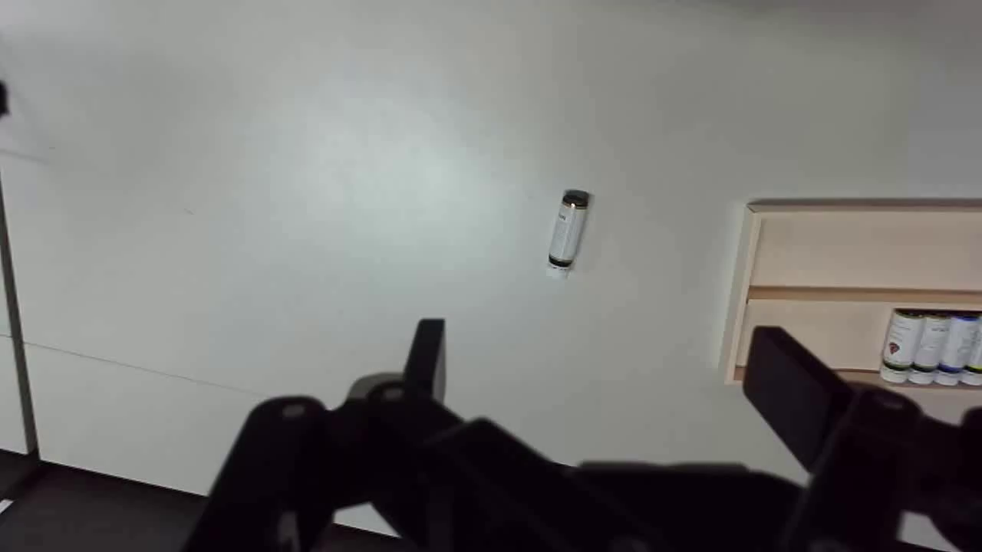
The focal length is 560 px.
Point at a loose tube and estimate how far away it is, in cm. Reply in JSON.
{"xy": [569, 230], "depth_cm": 52.9}
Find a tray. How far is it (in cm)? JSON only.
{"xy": [858, 253], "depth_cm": 53.0}
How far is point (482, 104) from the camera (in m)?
0.499
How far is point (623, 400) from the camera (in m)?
0.615
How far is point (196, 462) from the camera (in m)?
0.691
